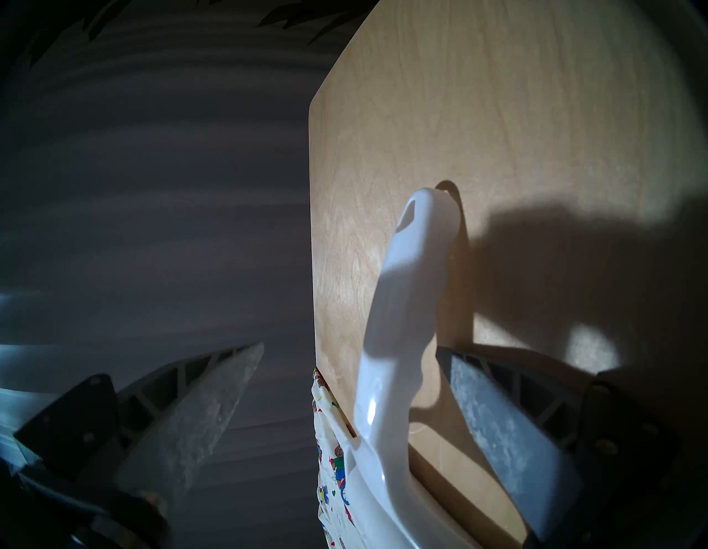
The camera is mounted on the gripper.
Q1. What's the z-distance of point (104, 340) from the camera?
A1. 82.8 centimetres.

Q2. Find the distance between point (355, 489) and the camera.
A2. 14.3 centimetres.

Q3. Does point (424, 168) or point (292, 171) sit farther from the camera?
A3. Point (292, 171).

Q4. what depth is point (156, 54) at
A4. 64.9 centimetres.

